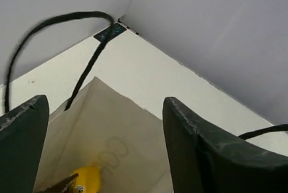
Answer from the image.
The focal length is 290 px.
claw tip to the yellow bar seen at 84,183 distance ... 14.4cm.
